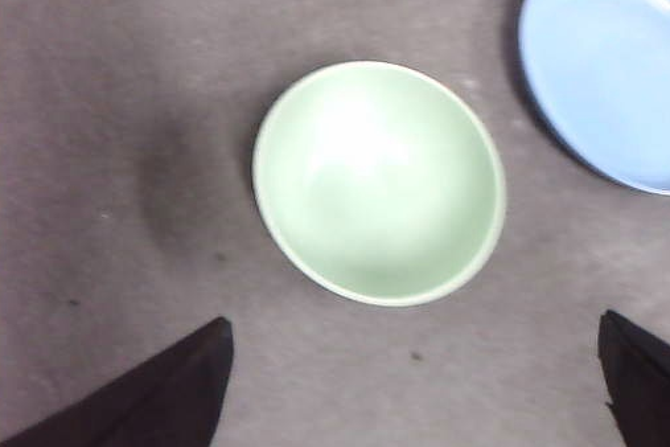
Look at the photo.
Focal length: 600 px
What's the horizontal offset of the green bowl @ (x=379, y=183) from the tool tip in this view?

24 millimeters left

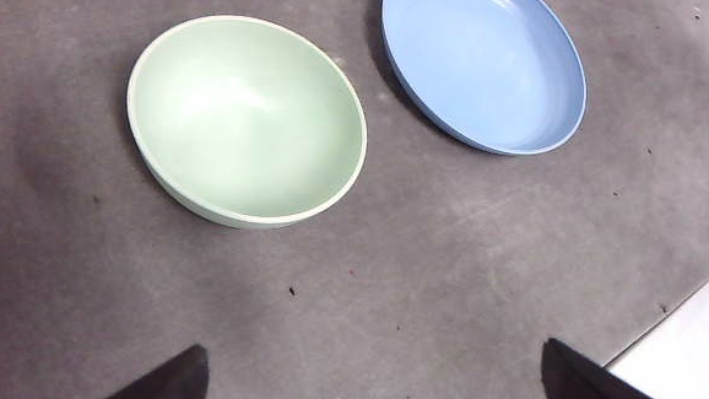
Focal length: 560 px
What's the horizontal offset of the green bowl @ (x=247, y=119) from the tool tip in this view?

87 millimeters left

